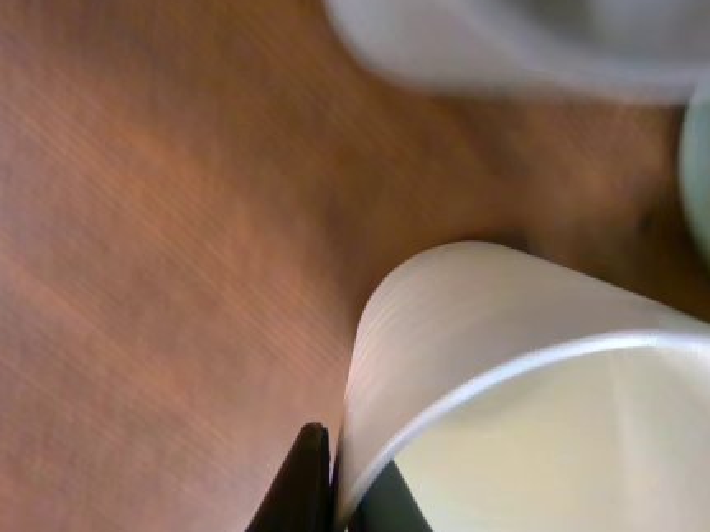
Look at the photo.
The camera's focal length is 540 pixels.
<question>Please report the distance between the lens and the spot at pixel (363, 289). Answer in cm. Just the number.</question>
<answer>15</answer>
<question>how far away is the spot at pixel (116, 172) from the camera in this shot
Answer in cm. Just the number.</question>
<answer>13</answer>
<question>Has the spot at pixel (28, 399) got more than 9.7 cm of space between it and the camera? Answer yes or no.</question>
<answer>Yes.</answer>
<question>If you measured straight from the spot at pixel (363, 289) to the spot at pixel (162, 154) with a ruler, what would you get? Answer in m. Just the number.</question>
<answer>0.06</answer>
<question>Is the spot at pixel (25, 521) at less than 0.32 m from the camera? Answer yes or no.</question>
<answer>Yes.</answer>
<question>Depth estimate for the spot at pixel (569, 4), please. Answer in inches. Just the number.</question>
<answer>6</answer>
